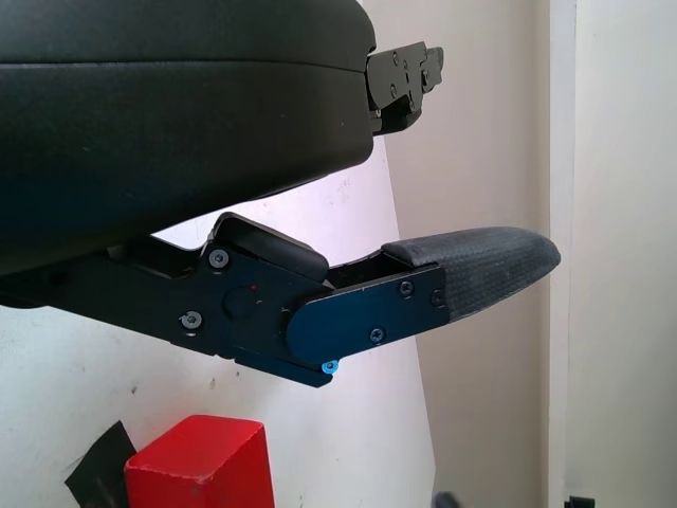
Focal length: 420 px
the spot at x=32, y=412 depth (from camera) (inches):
5.1
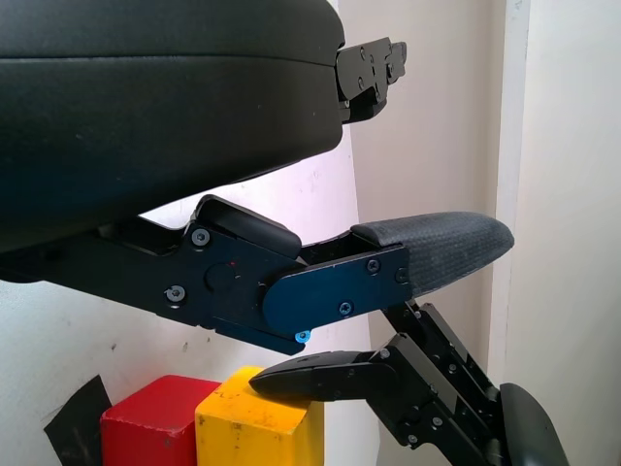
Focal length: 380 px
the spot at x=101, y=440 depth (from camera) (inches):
6.0
